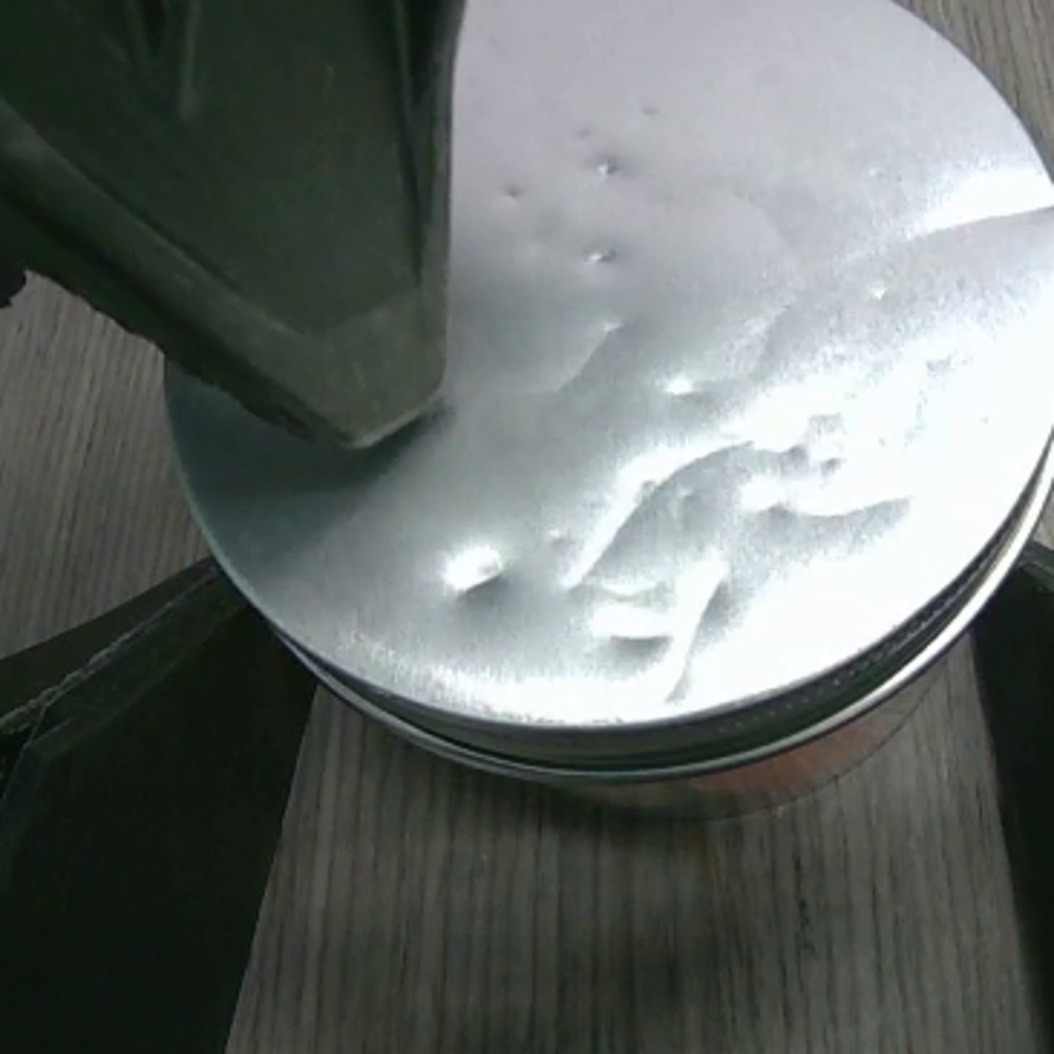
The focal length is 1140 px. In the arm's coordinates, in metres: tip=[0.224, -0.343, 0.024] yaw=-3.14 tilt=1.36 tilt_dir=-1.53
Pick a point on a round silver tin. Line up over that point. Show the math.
Round silver tin: pixel (727, 470)
Spot straight below the gripper: (651, 556)
Offset right in the picture ≈ 0.016 m
Offset up in the picture ≈ -0.015 m (measured in the arm's xy plane; from this camera angle, the point appears above the landing spot)
Picture right, in the arm's axes = (cos(yaw), sin(yaw)) = (cos(-3.14), sin(-3.14)) = (-1.000, -0.002)
Picture up, in the arm's axes = (-sin(yaw), cos(yaw)) = (0.002, -1.000)
Move = offset right · picture right + offset up · picture up = 0.016 · (-1.000, -0.002) + (-0.015) · (0.002, -1.000) = (-0.016, 0.015) m
New position = tip + move = (0.224, -0.343) + (-0.016, 0.015) = (0.208, -0.328) m
Distance to move = √((-0.016)² + 0.015²) = 0.022 m
Lined up to begin with (within 0.02 m)? 0.022 ≥ 0.02, so no
